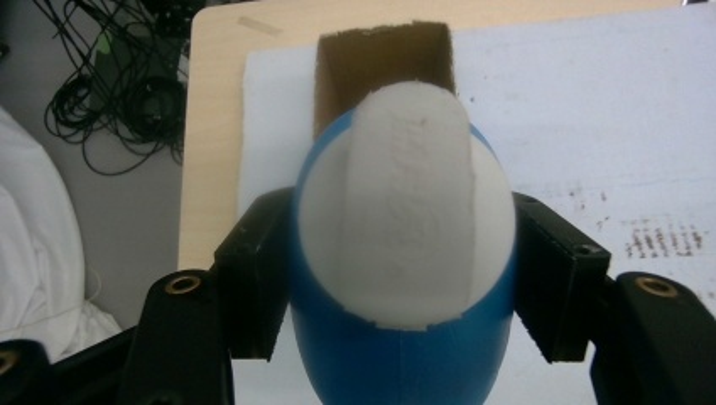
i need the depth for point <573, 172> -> 39.0 cm
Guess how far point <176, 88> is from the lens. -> 115.2 cm
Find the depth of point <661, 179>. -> 37.9 cm
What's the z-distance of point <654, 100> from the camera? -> 39.6 cm
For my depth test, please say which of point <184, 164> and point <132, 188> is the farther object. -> point <132, 188>
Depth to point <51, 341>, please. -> 104.6 cm
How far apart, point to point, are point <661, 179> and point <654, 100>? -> 8.9 cm
